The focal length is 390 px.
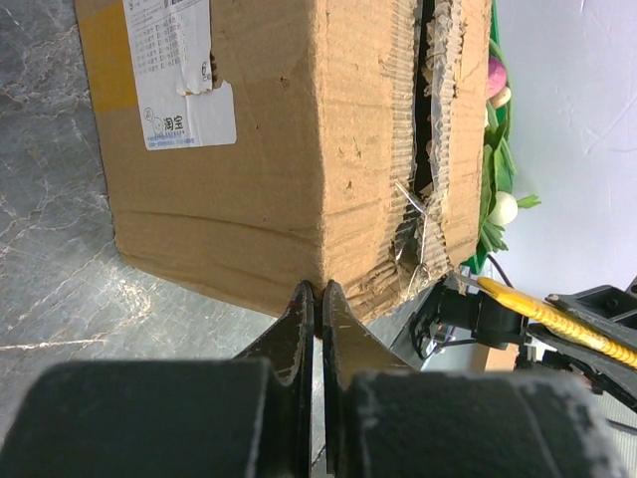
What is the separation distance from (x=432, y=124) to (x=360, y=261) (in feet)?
0.248

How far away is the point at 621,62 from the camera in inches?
23.81

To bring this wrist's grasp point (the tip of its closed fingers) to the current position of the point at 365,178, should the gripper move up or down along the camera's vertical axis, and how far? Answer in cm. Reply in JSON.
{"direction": "up", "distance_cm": 4.2}

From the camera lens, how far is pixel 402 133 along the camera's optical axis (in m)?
0.164

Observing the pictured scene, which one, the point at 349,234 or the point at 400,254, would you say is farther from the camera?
the point at 400,254

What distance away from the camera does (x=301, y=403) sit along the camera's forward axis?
46 mm

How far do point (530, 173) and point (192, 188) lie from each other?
0.765 metres

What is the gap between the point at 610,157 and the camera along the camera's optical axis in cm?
68.2

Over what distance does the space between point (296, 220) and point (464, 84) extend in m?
0.122

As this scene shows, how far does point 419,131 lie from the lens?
17.9 cm

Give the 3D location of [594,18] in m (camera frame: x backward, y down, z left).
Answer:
(-0.595, -0.340, -0.415)

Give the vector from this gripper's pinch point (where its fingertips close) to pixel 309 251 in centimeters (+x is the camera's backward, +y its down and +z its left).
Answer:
(1.3, -1.5, 0.3)

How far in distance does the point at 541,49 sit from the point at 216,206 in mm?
705

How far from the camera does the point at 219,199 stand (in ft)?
0.533

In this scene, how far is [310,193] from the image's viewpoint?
0.425 ft

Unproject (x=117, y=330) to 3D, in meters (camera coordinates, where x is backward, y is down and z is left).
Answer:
(-0.253, 0.059, 0.135)

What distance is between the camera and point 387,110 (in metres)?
0.152

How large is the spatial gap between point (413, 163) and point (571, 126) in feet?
2.202

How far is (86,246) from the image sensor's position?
232 millimetres

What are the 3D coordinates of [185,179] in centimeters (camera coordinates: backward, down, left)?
(-17.7, -2.7, 6.3)

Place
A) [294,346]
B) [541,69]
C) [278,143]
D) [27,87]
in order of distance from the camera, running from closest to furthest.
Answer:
[294,346]
[278,143]
[27,87]
[541,69]

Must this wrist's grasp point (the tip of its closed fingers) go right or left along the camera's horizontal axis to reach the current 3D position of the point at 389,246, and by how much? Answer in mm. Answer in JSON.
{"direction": "right", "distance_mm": 31}

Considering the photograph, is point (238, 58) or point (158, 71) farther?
point (158, 71)

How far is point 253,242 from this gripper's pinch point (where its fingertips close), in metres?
0.032

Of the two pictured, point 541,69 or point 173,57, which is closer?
point 173,57

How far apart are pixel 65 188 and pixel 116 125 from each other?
49 mm

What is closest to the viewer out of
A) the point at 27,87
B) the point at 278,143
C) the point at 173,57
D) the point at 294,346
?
the point at 294,346
